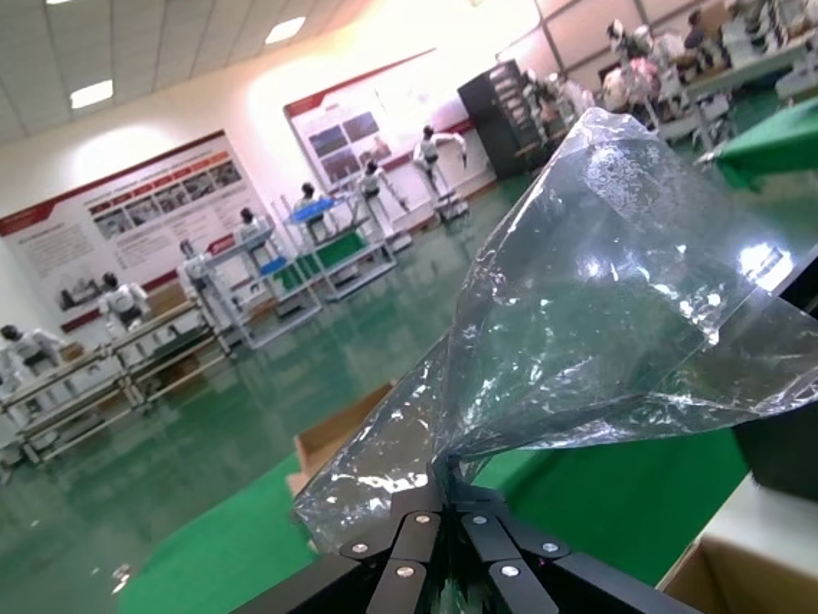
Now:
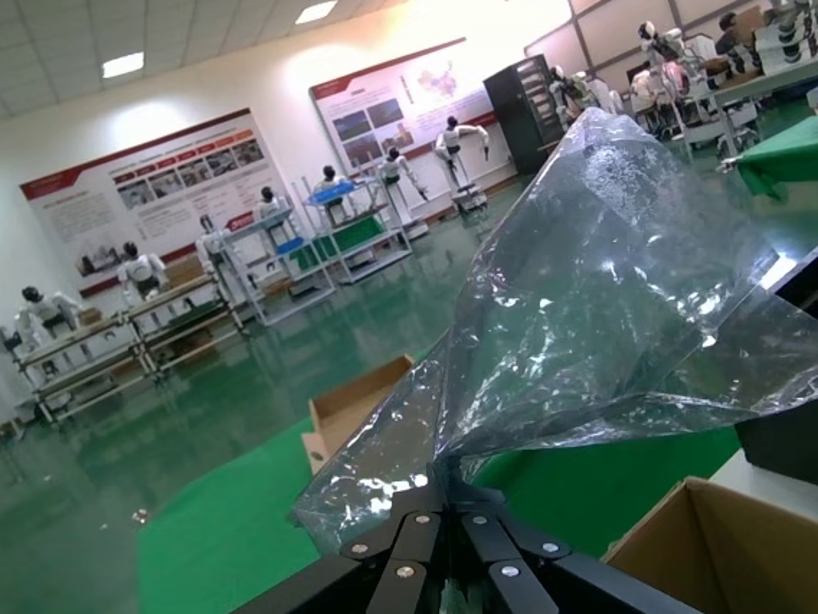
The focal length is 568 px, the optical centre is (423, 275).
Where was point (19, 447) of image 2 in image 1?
[5, 491]
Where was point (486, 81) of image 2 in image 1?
[459, 89]
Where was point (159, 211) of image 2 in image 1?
[137, 239]
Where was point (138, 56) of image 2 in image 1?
[107, 85]
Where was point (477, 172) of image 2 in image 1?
[456, 180]
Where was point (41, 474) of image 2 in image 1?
[28, 519]
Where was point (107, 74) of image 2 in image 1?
[76, 104]
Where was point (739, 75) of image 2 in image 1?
[709, 69]
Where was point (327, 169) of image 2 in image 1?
[306, 186]
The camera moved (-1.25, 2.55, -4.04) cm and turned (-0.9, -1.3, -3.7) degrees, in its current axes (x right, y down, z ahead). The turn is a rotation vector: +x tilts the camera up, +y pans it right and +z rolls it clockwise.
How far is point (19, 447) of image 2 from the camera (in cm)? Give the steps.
Same point in image 1: (5, 491)
Lens distortion: small
Corrected for the turn = (5, 491) rotated by (0.9, 1.3, 3.7) degrees = (14, 451)
Parallax in x = 14 - 19 = -5 px, too small to triangulate
Depth ~ 615.1 cm
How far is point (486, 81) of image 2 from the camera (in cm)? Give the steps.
Same point in image 1: (459, 89)
Lens distortion: small
Corrected for the turn = (459, 89) rotated by (0.9, 1.3, 3.7) degrees = (484, 82)
Parallax in x = 484 - 486 = -2 px, too small to triangulate
Depth ~ 882.2 cm
